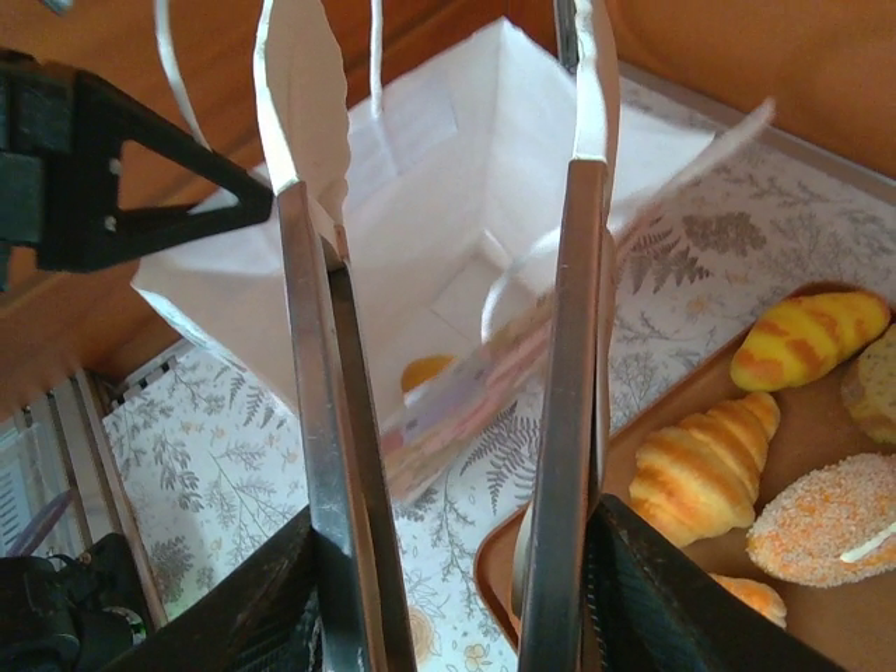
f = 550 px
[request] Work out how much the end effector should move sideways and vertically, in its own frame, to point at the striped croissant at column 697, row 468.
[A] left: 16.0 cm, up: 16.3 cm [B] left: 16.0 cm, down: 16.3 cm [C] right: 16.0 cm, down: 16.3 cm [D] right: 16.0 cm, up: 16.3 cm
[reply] [C] right: 16.0 cm, down: 16.3 cm
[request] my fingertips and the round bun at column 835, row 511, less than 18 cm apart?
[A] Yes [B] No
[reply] [B] No
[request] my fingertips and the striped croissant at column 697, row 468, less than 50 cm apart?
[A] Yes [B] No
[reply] [A] Yes
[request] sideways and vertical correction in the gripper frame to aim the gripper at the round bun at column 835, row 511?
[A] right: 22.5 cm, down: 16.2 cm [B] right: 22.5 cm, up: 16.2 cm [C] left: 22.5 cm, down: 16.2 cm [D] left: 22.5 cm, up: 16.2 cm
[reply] [A] right: 22.5 cm, down: 16.2 cm
